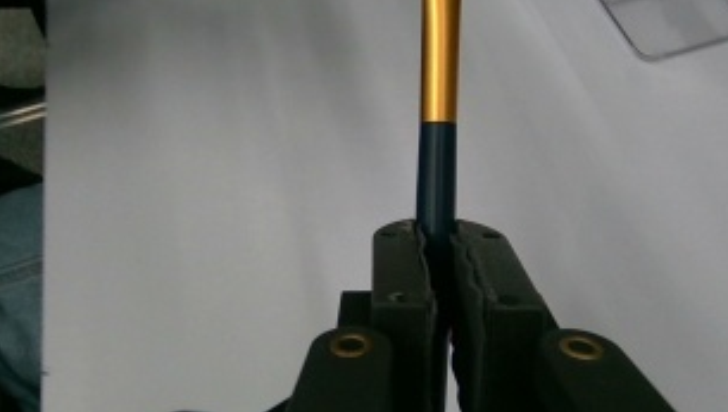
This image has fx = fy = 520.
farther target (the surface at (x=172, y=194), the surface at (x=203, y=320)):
surface at (x=172, y=194)
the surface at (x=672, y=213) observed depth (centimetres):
21.0
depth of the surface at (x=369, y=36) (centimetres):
28.4
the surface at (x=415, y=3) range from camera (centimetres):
29.1
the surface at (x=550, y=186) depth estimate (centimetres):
22.4
